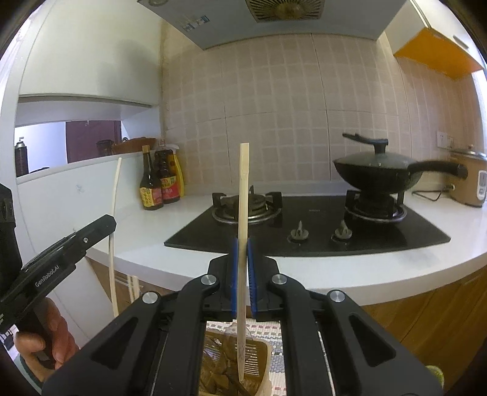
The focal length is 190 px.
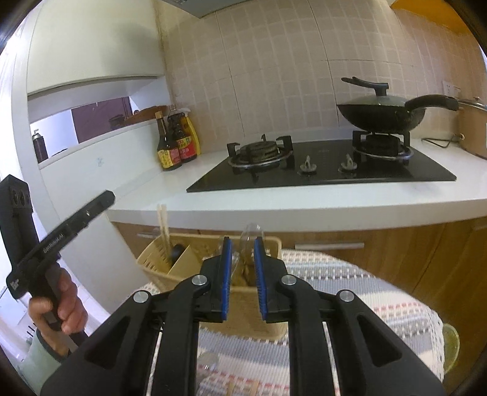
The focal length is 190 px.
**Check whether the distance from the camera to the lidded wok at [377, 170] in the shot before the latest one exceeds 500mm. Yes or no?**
no

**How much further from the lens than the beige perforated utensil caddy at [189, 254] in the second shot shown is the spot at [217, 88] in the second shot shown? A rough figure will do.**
553mm

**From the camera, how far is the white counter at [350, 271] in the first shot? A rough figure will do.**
262mm

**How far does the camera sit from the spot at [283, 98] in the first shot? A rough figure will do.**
711mm

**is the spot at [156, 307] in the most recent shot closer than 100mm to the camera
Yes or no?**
yes

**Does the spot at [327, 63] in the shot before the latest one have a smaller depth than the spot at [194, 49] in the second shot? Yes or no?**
yes

